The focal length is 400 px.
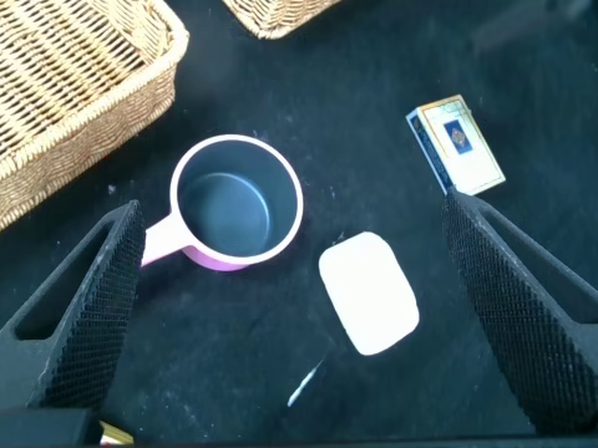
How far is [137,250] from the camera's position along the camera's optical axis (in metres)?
0.105

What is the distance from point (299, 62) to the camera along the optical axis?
0.366m

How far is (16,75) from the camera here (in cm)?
26.4

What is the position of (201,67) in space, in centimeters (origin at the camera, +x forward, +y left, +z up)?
(32.4, 8.1, 12.9)

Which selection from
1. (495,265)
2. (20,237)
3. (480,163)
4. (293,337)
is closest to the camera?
(495,265)

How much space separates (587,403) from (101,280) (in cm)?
9.2

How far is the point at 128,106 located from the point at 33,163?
2.73 inches

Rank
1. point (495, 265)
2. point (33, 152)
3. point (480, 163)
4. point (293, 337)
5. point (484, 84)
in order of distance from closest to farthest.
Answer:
point (495, 265), point (33, 152), point (293, 337), point (480, 163), point (484, 84)

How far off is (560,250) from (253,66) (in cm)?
35.4

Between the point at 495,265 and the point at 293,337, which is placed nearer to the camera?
the point at 495,265

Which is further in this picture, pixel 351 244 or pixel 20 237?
pixel 351 244

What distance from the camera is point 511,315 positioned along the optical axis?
3.70 inches

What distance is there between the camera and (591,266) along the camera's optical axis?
17.33 inches

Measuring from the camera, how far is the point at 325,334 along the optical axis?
1.013 feet

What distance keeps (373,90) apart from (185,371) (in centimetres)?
29.9

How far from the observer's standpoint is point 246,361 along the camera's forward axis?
281 mm

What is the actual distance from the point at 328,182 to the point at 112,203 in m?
0.172

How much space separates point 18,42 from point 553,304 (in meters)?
0.347

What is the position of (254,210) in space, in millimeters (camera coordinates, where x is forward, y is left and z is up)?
(309, 35, 10)

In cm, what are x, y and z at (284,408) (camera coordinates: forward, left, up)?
(28.3, 1.0, -13.0)

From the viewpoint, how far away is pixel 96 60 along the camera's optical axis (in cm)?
28.9

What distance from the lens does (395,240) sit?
1.163 feet

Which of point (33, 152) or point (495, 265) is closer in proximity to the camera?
point (495, 265)
